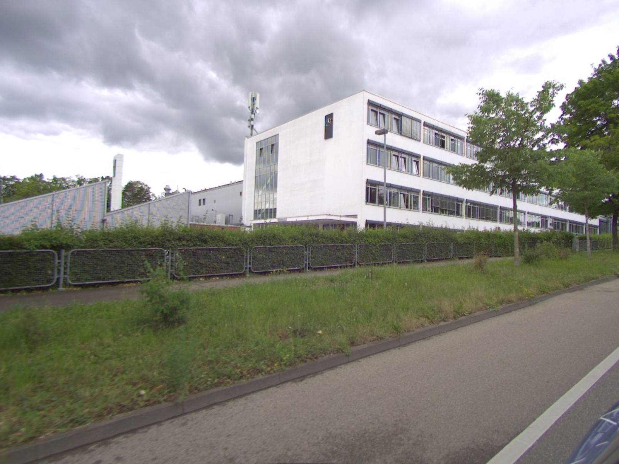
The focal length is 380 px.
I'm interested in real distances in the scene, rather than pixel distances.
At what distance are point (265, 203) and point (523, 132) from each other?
128ft

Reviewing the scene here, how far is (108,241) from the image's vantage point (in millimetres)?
9473

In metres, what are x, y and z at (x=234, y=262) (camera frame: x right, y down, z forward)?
(-2.30, 0.90, 11.71)

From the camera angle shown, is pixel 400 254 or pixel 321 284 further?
pixel 400 254

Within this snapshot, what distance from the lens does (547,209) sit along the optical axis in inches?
2462

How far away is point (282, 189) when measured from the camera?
45.8 m

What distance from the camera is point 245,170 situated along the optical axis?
52.7 meters

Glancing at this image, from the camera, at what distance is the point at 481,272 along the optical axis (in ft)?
34.3

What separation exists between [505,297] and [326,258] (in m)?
7.28

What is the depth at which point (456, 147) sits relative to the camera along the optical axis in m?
46.1

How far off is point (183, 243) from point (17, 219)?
33710 millimetres

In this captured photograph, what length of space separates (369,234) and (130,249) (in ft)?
30.8

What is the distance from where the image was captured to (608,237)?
39587 millimetres

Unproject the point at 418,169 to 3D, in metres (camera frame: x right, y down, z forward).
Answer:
(11.74, -6.45, 41.59)

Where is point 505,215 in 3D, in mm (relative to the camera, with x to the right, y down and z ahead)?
(27150, -2218, 53520)

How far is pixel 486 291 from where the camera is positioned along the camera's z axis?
310 inches

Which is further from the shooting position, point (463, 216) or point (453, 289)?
point (463, 216)

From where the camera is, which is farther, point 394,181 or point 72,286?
point 394,181

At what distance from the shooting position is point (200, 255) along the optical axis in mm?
11028

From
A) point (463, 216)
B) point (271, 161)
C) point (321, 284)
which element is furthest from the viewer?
point (271, 161)

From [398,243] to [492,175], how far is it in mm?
4601

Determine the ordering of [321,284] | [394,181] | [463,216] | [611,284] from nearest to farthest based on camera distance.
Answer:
[321,284], [611,284], [394,181], [463,216]

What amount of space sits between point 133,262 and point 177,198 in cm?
3643
